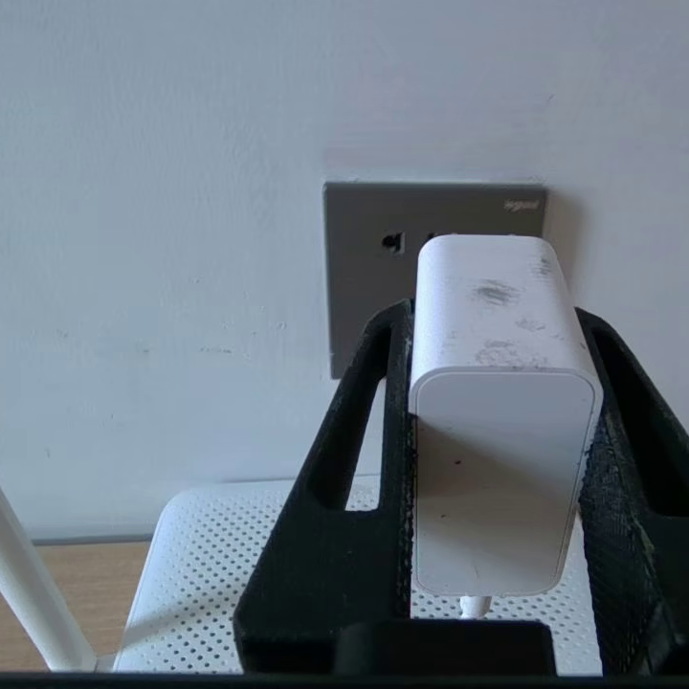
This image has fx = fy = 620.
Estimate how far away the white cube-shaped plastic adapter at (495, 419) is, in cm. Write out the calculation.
Real size ≈ 3.0 cm
Opposite edges: (415, 418), (597, 421)
Size in pixels = √((597 - 415)² + (421 - 418)²) = 182 px
Distance = focal length · real size / size in pixels = 620 · 3.0 / 182 = 10.2 cm
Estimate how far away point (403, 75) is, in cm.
22.3
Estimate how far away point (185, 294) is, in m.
0.259
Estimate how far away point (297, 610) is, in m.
0.070
